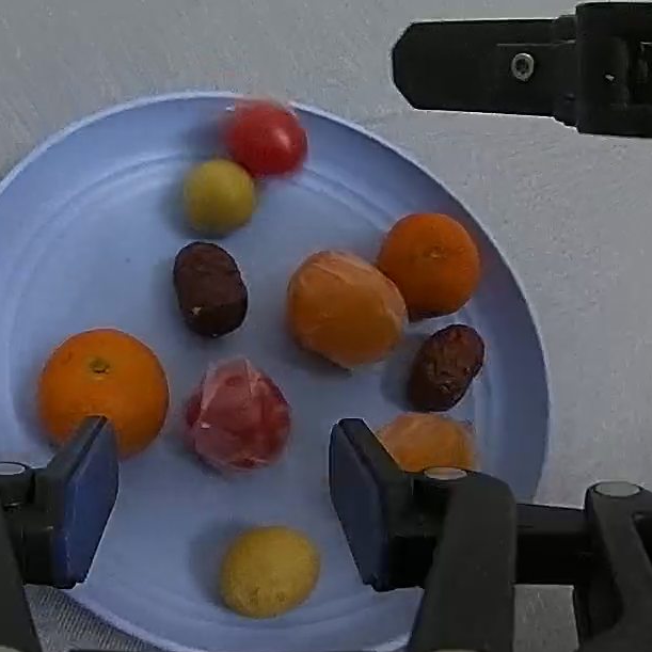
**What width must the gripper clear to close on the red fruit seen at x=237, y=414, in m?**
The red fruit seen at x=237, y=414: about 0.031 meters.

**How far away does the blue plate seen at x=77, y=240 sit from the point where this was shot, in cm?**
That's 26.5 centimeters.

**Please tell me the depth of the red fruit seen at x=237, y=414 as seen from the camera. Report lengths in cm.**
About 21.8 centimeters.

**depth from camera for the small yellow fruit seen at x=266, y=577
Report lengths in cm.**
20.4 centimeters from the camera.

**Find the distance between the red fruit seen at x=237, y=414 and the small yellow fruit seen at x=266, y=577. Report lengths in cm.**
Best guess: 4.7 centimeters.

